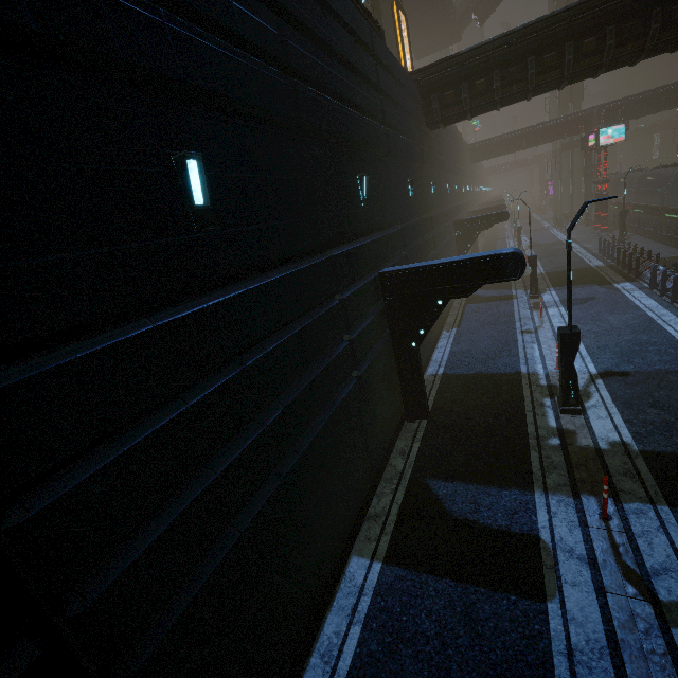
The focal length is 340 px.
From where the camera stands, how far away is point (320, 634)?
5.79 metres

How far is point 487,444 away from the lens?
9.23m

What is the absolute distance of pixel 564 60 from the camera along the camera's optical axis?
46.5 ft

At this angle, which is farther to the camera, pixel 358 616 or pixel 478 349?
pixel 478 349

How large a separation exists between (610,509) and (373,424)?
16.9ft

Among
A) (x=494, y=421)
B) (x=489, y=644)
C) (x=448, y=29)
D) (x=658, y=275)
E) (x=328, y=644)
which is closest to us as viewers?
(x=489, y=644)

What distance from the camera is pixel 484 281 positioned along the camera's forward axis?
8.52 meters

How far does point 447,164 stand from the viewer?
78.2ft

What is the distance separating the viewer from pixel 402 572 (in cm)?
647

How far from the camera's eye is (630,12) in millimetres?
12656

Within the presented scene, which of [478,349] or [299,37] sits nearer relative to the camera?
[299,37]

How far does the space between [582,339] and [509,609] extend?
11669 millimetres

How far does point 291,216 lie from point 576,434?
8855 millimetres

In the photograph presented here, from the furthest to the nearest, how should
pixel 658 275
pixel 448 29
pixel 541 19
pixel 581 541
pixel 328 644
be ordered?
pixel 448 29, pixel 658 275, pixel 541 19, pixel 581 541, pixel 328 644

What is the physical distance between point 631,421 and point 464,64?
1581 centimetres

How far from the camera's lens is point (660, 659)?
4.56 m

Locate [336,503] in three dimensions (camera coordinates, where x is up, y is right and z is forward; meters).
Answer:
(-3.40, -0.05, 7.00)

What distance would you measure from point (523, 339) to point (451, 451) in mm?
8173

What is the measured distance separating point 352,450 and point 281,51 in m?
7.91

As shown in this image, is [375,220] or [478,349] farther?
[478,349]

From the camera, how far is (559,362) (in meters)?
9.40

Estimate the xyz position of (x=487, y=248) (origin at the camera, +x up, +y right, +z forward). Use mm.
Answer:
(11021, 18111, 41250)

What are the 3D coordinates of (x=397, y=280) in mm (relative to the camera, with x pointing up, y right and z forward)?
(1630, 1630, 9398)
